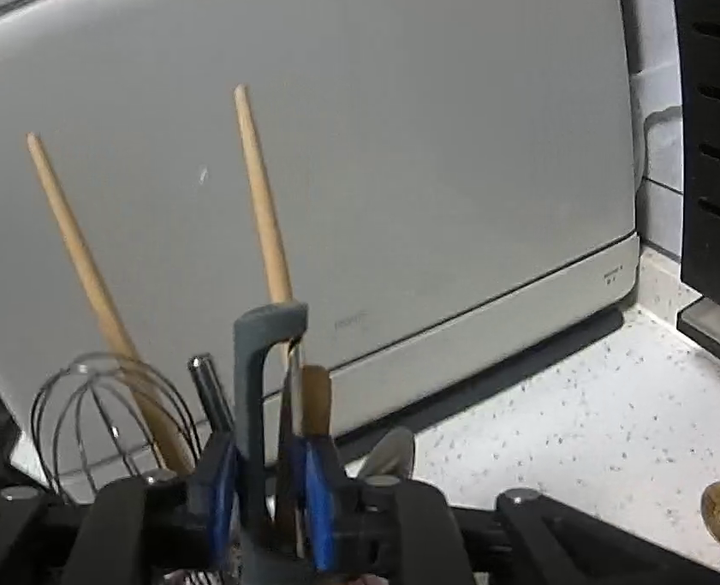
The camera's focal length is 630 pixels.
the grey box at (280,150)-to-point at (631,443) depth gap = 6 centimeters
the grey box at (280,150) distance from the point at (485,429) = 20 centimeters
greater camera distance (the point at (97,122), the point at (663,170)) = the point at (663,170)
